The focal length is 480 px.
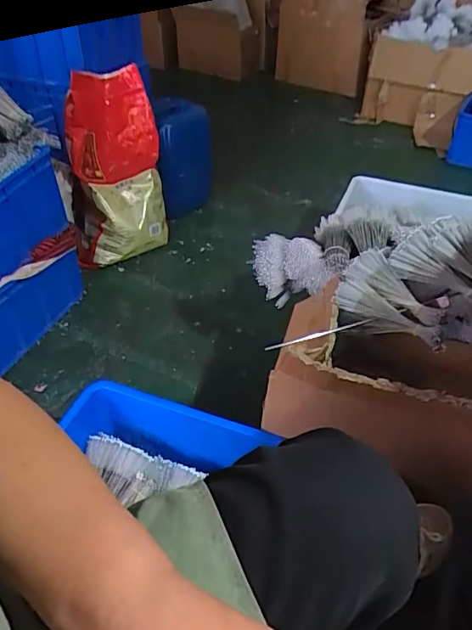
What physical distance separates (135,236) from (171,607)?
1.433 meters

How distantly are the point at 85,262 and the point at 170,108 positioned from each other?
22.05 inches

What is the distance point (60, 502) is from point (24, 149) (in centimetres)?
106.7

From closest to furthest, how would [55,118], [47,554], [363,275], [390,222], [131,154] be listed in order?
1. [47,554]
2. [363,275]
3. [390,222]
4. [55,118]
5. [131,154]

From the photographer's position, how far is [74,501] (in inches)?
10.83

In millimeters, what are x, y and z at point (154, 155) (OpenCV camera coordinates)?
(-259, -509, 1549)

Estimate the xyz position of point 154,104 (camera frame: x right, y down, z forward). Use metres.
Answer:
(-0.261, -0.672, 1.544)

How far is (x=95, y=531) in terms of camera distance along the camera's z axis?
256 millimetres

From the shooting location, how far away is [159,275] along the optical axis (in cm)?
166.1

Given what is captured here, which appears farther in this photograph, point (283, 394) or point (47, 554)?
point (283, 394)

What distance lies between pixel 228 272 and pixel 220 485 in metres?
1.262

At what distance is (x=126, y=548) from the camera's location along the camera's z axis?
249 millimetres

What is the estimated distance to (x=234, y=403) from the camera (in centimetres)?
137.5

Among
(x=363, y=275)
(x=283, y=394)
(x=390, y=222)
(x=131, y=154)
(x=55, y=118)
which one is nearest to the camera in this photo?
(x=283, y=394)

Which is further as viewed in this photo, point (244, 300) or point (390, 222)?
point (244, 300)

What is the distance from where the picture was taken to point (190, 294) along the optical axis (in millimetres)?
1600

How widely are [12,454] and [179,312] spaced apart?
1.246 meters

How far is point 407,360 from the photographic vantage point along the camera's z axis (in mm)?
1004

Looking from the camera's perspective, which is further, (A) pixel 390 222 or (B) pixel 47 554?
(A) pixel 390 222

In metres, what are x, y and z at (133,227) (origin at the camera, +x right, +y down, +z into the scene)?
(-0.327, -0.278, 1.548)

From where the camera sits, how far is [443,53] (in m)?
2.447

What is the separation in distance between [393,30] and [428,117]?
45.3 cm

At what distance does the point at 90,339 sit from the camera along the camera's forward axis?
1.412m
